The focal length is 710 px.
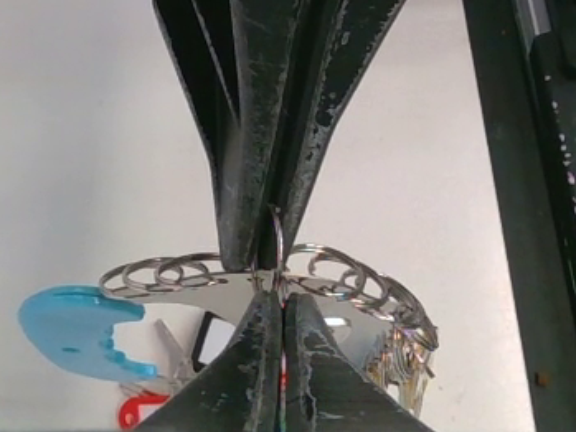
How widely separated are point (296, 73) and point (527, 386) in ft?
0.854

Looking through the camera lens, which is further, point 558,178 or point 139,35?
point 139,35

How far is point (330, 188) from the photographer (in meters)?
0.402

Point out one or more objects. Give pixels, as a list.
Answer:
- red tag (139,408)

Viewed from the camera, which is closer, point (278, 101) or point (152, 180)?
point (278, 101)

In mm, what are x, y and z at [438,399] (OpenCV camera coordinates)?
(74, 91, 350)

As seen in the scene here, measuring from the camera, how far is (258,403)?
8.9cm

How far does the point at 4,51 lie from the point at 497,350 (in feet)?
1.154

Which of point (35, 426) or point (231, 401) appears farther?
point (35, 426)

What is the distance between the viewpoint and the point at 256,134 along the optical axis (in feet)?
0.501

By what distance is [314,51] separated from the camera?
147 millimetres

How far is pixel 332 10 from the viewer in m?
0.142

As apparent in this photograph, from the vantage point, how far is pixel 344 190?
1.318 ft

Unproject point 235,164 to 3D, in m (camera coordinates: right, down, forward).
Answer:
(-0.012, -0.012, 0.161)

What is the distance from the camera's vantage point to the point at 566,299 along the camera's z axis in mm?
379

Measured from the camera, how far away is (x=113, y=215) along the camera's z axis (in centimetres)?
40.6

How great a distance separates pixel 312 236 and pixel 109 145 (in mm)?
135

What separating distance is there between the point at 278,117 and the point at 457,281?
248 millimetres
